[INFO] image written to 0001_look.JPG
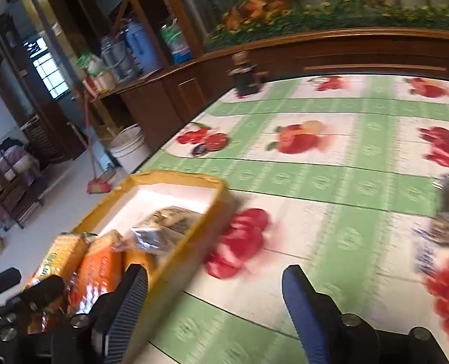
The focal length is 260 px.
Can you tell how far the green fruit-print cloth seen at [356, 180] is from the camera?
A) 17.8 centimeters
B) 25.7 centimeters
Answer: B
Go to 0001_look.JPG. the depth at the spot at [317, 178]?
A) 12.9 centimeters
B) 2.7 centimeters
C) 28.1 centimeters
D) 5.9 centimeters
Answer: C
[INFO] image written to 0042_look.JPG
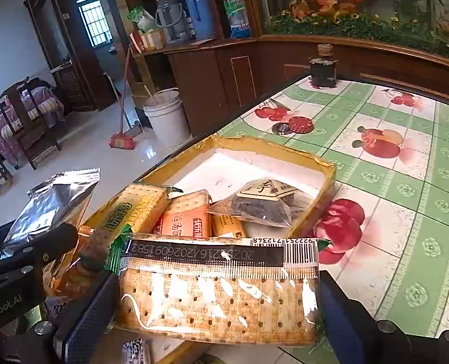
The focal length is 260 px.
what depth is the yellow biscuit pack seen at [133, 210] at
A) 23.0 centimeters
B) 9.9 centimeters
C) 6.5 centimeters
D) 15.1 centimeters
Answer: A
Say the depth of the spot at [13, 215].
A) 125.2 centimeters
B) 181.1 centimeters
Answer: B
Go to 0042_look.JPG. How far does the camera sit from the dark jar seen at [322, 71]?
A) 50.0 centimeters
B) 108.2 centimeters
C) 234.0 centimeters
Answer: A
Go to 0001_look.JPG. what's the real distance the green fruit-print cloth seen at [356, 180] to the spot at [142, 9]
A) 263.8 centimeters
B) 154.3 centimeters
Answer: B
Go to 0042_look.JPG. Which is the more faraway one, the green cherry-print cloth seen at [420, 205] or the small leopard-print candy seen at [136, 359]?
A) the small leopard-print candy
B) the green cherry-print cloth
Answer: B
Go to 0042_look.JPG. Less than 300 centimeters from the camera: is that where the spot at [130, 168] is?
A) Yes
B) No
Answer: A
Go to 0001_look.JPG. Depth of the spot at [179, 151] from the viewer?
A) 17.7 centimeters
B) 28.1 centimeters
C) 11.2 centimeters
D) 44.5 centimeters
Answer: D
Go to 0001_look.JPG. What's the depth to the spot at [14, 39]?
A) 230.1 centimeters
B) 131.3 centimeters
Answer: A
